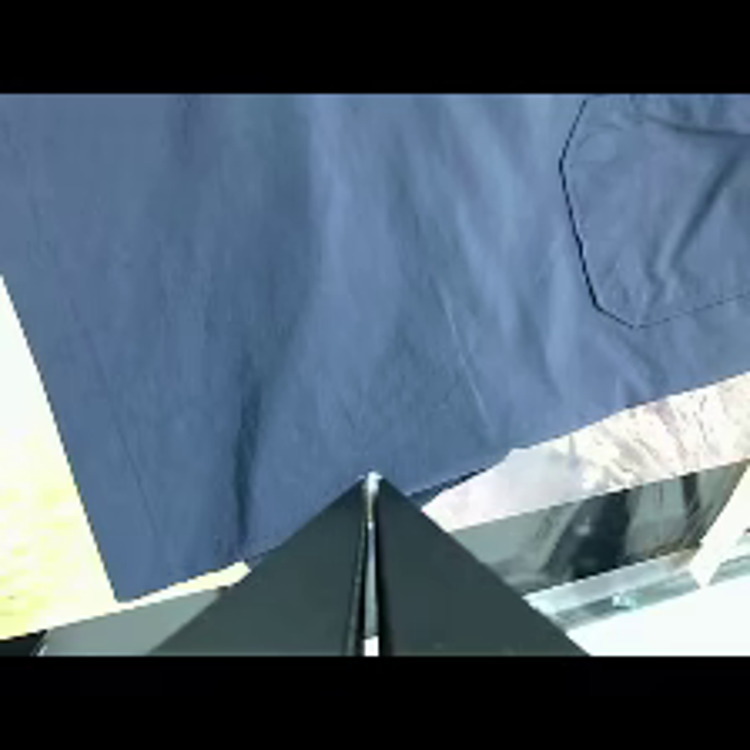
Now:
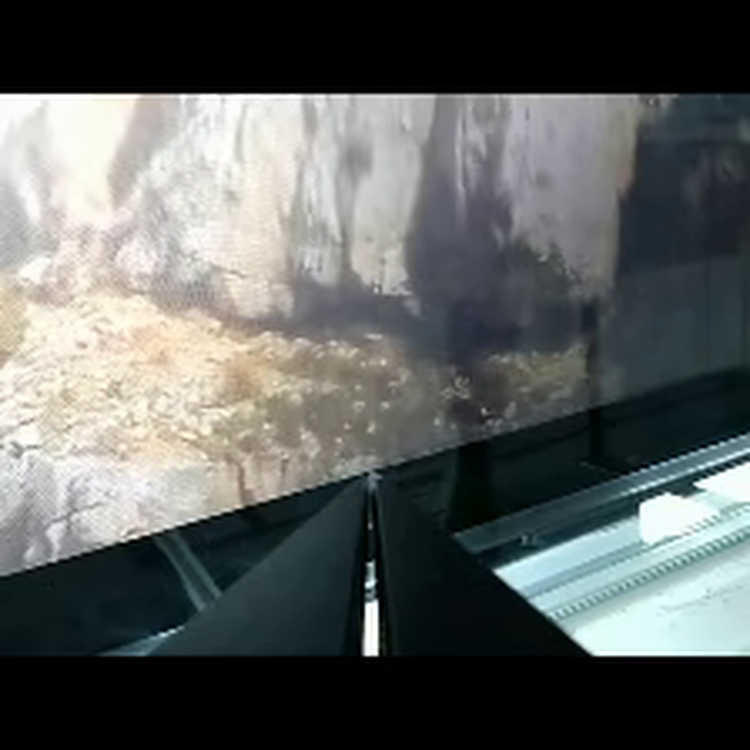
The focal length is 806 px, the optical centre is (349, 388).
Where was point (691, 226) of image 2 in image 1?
out of view
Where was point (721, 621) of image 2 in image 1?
out of view
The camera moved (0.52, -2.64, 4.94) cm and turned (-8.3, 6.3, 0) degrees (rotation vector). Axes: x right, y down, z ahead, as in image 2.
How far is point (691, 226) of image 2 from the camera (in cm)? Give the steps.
Same point in image 1: out of view, so can't triangulate
Depth by eye ~ 40.3 cm
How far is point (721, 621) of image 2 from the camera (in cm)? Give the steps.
Same point in image 1: out of view, so can't triangulate
Depth by eye ~ 46.2 cm
